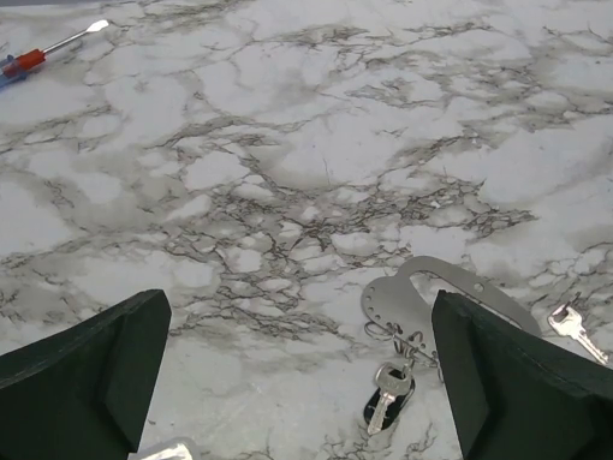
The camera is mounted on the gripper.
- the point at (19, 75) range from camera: 0.487 m
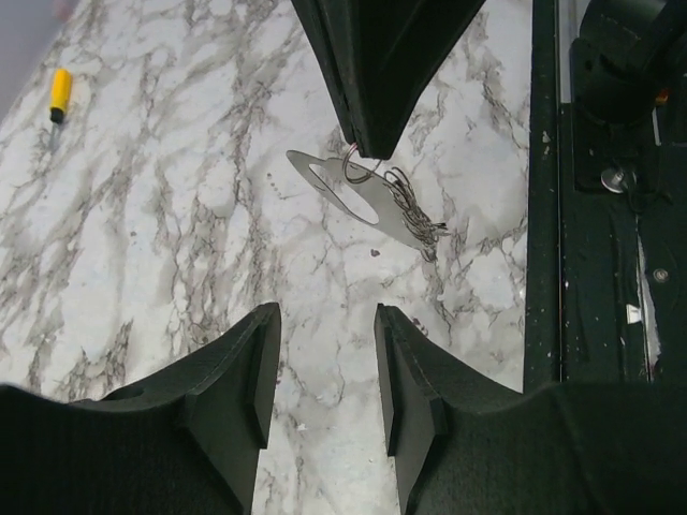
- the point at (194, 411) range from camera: 0.068 m
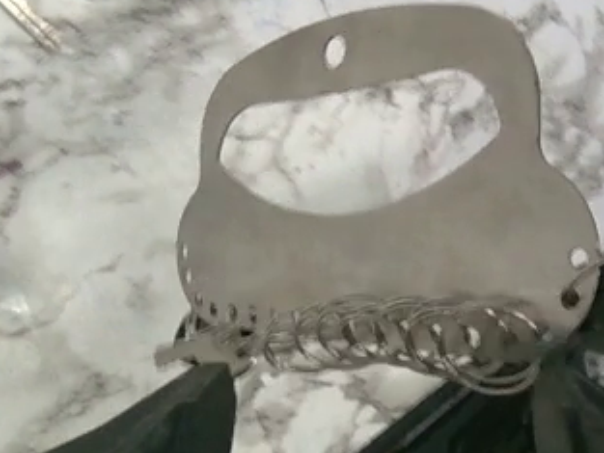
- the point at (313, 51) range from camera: 0.196 m
